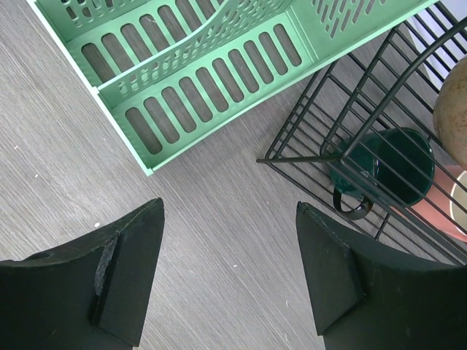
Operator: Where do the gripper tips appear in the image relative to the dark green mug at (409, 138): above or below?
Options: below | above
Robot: below
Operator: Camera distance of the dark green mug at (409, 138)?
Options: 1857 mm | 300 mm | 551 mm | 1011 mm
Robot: 300 mm
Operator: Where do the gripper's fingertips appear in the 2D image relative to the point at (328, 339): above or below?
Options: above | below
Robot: above
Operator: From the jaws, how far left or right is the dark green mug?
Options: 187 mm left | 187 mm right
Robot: 187 mm right
